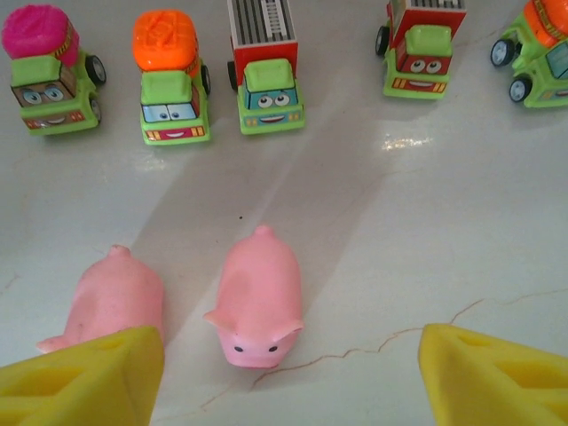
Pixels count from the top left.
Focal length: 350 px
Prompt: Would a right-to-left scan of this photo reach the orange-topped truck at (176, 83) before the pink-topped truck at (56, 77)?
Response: yes

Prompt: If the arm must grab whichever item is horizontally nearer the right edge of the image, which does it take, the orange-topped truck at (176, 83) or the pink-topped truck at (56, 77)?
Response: the orange-topped truck

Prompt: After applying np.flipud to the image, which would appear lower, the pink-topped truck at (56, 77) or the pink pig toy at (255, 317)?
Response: the pink-topped truck

